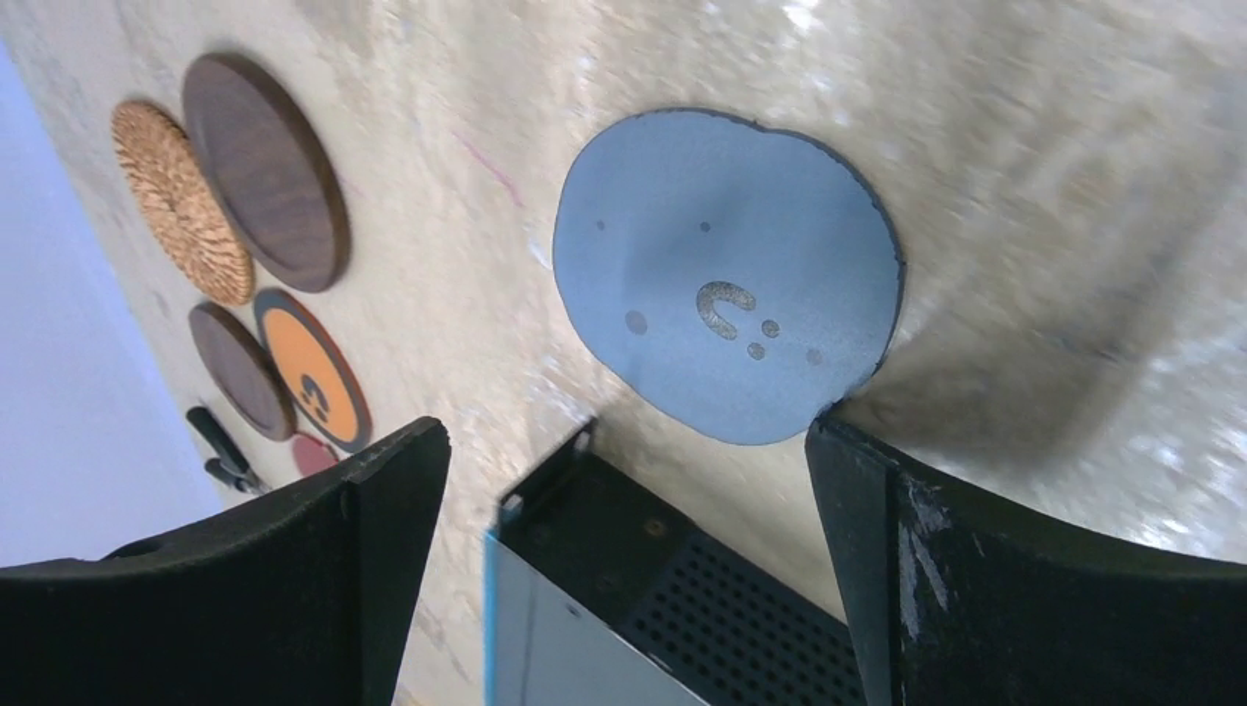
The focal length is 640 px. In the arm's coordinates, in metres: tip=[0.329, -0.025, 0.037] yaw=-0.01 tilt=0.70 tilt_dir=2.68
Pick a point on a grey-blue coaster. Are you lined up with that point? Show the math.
Grey-blue coaster: pixel (730, 265)
Spot straight below the gripper: (688, 377)
Gap right in the image ≈ 0.009 m
Gap up in the image ≈ 0.034 m
Image right, in the arm's axes = (cos(yaw), sin(yaw)) = (cos(-0.01), sin(-0.01)) = (1.000, -0.010)
Image up, in the arm's axes = (-sin(yaw), cos(yaw)) = (0.010, 1.000)
Move = gap right · image right + gap up · image up = 0.009 · (1.000, -0.010) + 0.034 · (0.010, 1.000) = (0.009, 0.034) m
Goal = tip + move = (0.329, -0.025) + (0.009, 0.034) = (0.338, 0.009) m
Distance to move = √(0.009² + 0.034²) = 0.035 m
Lined up (within 0.02 m)? 0.035 ≥ 0.02, so no
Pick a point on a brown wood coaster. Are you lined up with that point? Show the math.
Brown wood coaster: pixel (253, 138)
Spot straight below the gripper: (688, 377)
Gap right in the image ≈ -0.179 m
Gap up in the image ≈ 0.033 m
Image right, in the arm's axes = (cos(yaw), sin(yaw)) = (cos(-0.01), sin(-0.01)) = (1.000, -0.010)
Image up, in the arm's axes = (-sin(yaw), cos(yaw)) = (0.010, 1.000)
Move = gap right · image right + gap up · image up = -0.179 · (1.000, -0.010) + 0.033 · (0.010, 1.000) = (-0.179, 0.035) m
Goal = tip + move = (0.329, -0.025) + (-0.179, 0.035) = (0.150, 0.010) m
Distance to move = √((-0.179)² + 0.035²) = 0.182 m
Lined up (within 0.02 m)? 0.182 ≥ 0.02, so no
